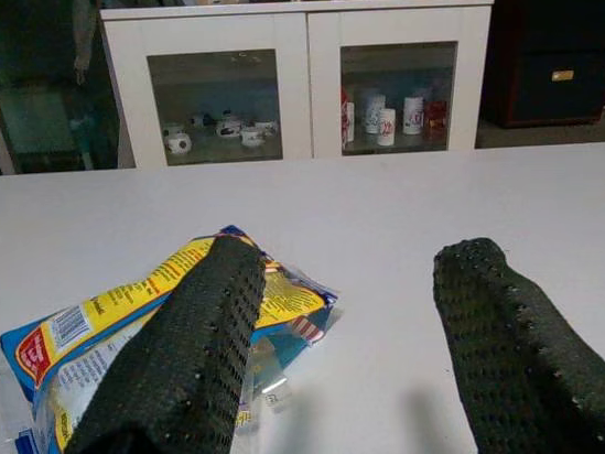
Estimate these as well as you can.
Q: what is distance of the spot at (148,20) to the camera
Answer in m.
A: 0.820 meters
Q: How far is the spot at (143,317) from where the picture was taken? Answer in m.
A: 0.197 meters
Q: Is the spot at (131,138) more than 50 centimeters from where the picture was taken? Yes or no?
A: yes
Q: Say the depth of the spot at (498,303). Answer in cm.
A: 7.3 centimeters
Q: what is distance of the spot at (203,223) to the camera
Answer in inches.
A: 15.3 inches
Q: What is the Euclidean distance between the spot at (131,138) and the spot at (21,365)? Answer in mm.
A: 766 millimeters
